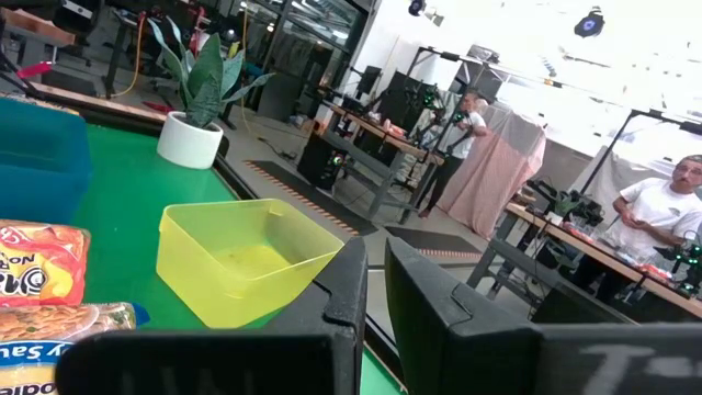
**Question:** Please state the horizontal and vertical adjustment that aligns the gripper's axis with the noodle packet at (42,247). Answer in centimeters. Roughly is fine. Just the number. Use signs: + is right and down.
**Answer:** (-24, 7)

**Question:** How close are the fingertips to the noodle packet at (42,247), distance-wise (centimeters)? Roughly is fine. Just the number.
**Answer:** 29

